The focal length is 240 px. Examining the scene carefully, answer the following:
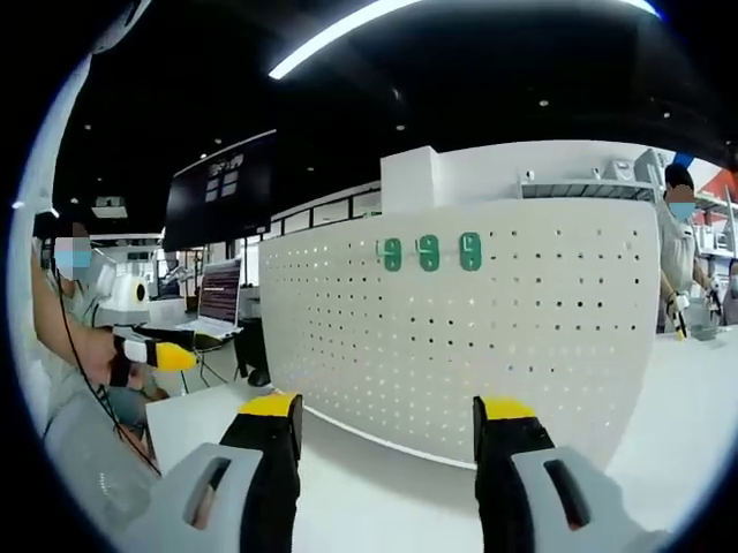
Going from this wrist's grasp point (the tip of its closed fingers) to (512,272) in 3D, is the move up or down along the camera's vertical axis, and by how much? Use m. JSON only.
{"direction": "up", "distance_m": 0.067}

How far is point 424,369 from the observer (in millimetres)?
307

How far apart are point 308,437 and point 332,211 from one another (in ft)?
14.572

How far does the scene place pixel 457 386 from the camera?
0.927 ft

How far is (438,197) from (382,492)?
9.287ft

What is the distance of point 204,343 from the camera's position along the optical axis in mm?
268

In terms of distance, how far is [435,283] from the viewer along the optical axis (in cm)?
29.3

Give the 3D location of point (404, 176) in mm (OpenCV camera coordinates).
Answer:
(275, -1305, 2806)

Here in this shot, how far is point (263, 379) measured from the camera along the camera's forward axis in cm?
56.8

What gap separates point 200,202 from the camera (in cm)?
67.9

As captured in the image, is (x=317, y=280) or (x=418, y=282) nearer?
(x=418, y=282)

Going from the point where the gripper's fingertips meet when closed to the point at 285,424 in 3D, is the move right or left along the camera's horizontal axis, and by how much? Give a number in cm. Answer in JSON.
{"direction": "left", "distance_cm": 4.6}

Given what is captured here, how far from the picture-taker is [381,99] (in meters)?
1.975

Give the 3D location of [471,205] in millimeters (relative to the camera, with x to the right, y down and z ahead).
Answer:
(104, -90, 261)

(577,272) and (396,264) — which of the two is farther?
(396,264)

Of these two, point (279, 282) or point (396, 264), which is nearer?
point (396, 264)

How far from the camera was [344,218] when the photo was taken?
4.278 meters

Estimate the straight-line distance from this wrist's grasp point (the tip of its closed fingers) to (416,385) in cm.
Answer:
21.0

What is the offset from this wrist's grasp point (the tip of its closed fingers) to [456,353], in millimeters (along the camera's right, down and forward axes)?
(80, 31, 155)

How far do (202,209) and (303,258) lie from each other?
23.97 inches

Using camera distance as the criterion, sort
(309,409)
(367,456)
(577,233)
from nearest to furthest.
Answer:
(577,233) → (367,456) → (309,409)

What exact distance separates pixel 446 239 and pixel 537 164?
9.099 feet

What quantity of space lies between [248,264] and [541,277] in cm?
632.7

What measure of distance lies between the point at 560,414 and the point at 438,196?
2771mm

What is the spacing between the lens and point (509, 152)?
2267mm

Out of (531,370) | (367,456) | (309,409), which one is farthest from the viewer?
(309,409)

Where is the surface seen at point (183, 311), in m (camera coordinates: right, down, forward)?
(-3.284, 0.482, 3.053)
